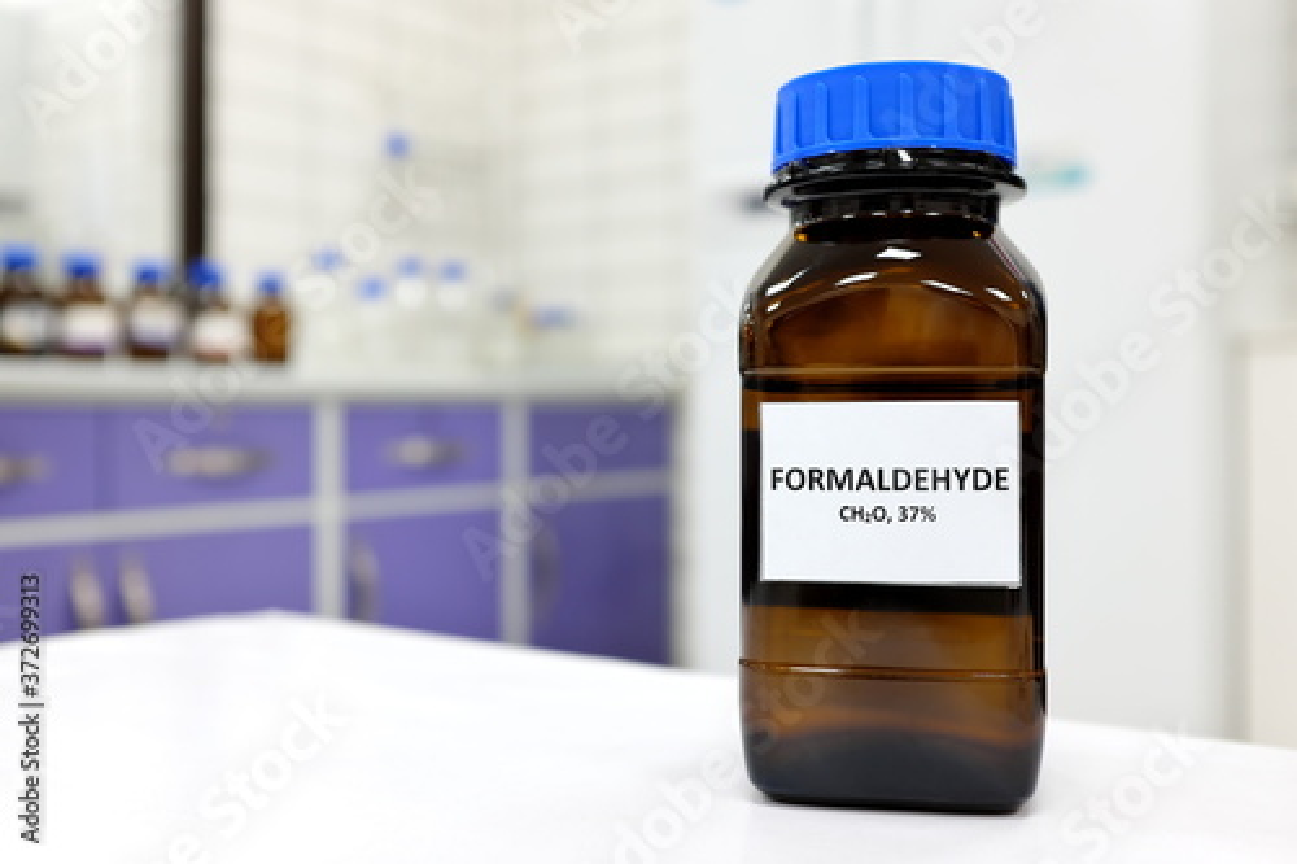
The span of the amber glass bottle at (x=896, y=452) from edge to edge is 73 mm.
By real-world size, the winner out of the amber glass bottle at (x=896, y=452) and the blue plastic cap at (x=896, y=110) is the amber glass bottle.
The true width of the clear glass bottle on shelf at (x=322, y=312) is 69 mm.
